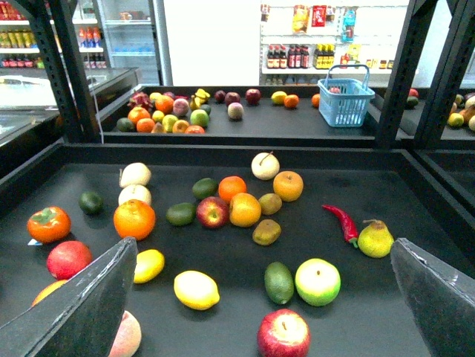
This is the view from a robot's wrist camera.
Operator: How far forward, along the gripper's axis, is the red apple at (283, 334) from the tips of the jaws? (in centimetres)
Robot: 19.9 centimetres
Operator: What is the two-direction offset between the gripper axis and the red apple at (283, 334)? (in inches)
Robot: 2.5 inches right / 14.2 inches down
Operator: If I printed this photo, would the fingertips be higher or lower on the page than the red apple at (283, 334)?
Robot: higher
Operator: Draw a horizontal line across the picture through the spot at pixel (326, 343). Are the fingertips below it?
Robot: no
